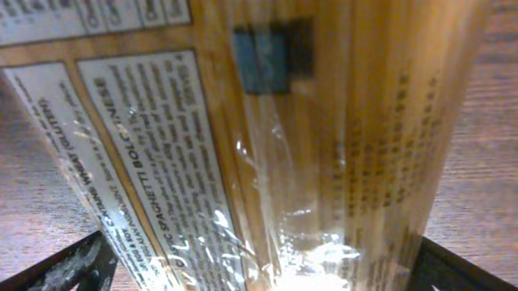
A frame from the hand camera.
Estimate how far the wrapper sits to the left or right of the gripper tips. Use metres.
Left: 0.013 m.

What's the z-distance of the wrapper from the camera?
(A) 0.042 m
(B) 0.076 m
A

Homework: in the wrist camera image, how far above or below the gripper axis is the wrapper?
(A) up: 0.057 m
(B) down: 0.057 m
A

